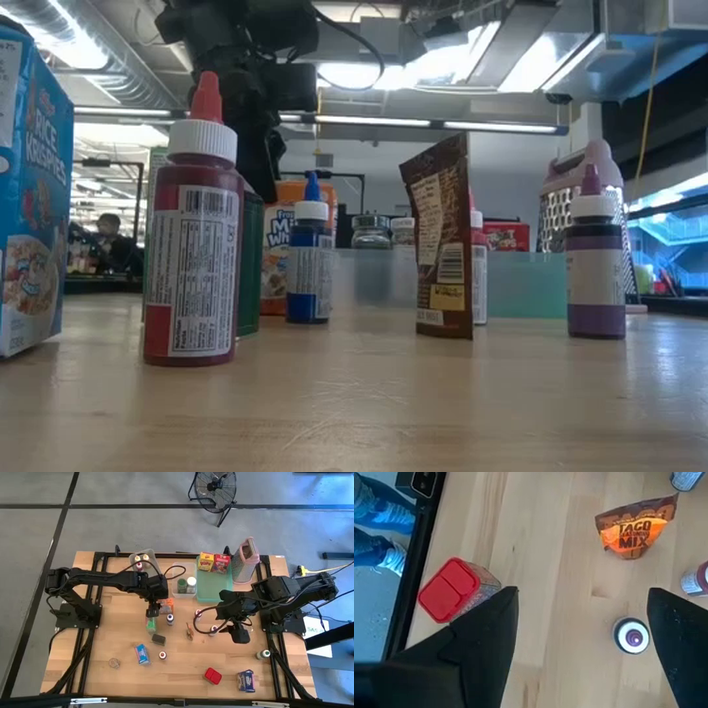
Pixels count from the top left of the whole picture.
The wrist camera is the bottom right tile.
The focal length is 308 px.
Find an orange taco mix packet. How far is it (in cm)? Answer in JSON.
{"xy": [634, 526], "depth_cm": 31.9}
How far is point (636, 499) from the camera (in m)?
0.404
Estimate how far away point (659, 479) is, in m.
0.405
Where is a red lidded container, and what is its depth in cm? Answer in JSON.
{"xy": [449, 590], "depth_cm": 33.1}
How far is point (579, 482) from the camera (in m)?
0.420
